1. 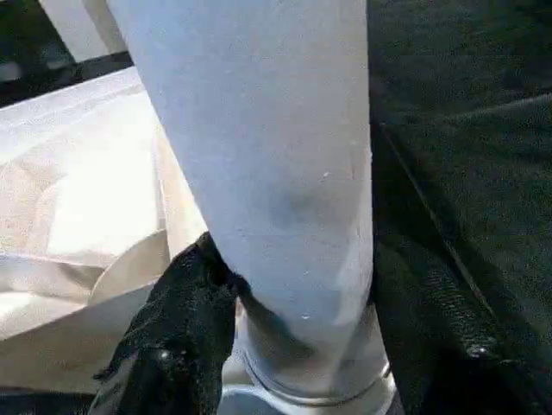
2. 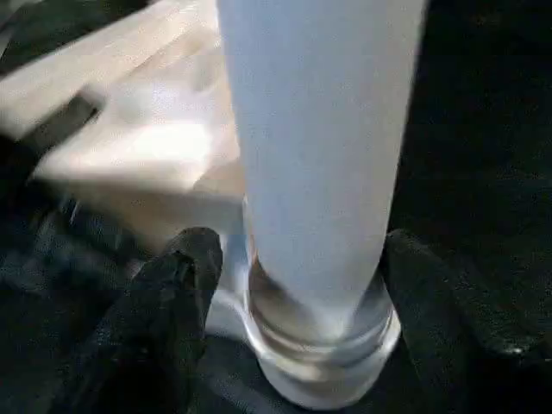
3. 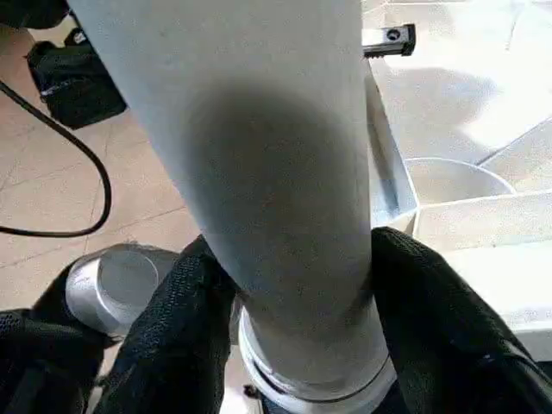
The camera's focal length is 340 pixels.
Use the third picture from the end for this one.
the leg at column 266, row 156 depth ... 5.9 cm
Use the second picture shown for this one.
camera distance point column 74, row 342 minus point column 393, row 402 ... 4.2 cm
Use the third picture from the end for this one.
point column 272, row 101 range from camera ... 5.4 cm
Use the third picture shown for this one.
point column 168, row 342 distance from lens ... 6.6 cm
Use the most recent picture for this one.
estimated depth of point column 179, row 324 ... 6.9 cm
